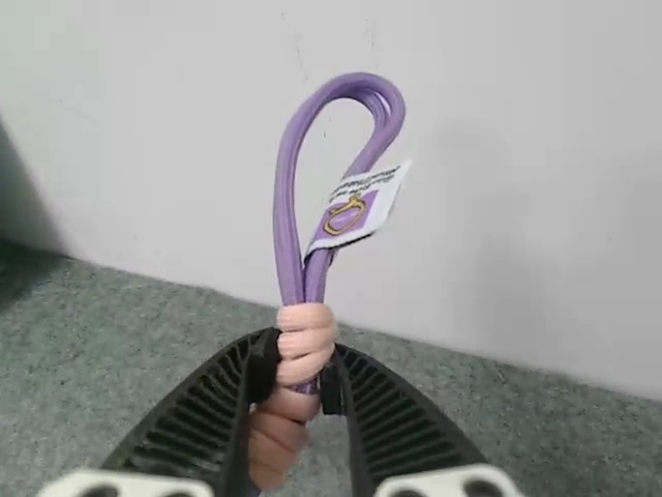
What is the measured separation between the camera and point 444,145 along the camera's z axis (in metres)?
0.273

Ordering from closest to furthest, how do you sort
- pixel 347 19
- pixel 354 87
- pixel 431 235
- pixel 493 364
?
pixel 354 87
pixel 347 19
pixel 431 235
pixel 493 364

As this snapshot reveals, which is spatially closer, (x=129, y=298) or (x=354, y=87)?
(x=354, y=87)

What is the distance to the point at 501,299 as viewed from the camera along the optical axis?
0.342 m

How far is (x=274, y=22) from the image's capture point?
0.254m

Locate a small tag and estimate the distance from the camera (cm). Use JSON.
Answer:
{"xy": [357, 204], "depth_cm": 12.4}

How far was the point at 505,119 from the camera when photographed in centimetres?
25.4

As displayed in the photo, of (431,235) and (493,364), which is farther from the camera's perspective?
(493,364)

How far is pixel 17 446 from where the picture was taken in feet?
1.073

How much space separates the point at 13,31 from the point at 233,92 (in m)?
0.157

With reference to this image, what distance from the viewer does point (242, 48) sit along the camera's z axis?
0.268 metres

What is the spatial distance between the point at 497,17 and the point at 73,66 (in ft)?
0.870

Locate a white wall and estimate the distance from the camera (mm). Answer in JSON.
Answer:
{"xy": [517, 155], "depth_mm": 265}

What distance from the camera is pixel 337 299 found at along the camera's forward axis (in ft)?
1.286

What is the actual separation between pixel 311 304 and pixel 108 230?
35.7 centimetres

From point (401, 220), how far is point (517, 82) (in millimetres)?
113

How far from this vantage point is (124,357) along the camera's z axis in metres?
0.378

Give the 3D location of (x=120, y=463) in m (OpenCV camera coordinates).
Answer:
(-0.036, 0.035, 0.077)

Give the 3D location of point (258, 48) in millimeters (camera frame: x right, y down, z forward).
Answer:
(-47, -114, 266)

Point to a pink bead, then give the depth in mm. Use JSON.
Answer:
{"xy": [302, 347], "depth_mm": 115}
